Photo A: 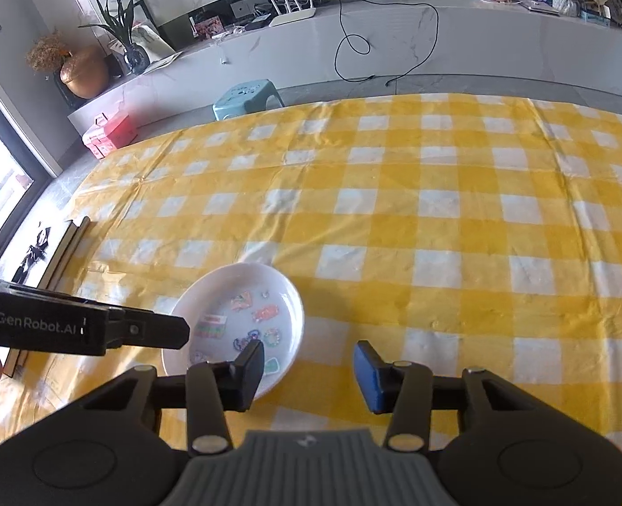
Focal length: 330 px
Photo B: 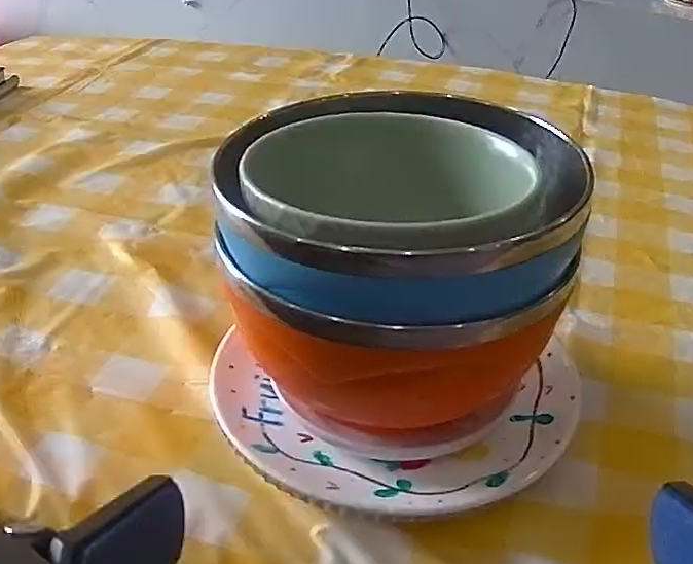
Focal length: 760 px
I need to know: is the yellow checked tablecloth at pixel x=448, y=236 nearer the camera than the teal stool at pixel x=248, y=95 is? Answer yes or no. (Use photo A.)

yes

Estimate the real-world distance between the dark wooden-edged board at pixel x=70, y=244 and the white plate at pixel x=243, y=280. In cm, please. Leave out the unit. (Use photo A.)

28.0

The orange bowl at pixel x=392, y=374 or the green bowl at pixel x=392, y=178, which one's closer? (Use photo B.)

orange bowl

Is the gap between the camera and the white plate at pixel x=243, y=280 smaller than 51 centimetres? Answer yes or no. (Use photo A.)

yes

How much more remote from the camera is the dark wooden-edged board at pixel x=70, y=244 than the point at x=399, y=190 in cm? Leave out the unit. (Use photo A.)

8.7

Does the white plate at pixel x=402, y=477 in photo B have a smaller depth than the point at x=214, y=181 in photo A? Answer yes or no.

yes

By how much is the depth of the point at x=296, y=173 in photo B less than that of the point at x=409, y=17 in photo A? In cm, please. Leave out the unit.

74.4

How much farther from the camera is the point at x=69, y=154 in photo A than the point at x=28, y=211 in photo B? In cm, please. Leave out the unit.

145.6

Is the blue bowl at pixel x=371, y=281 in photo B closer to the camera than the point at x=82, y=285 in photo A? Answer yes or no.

yes

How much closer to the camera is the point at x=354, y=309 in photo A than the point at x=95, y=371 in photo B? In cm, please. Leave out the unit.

14.2

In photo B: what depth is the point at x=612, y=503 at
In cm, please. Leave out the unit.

27.8

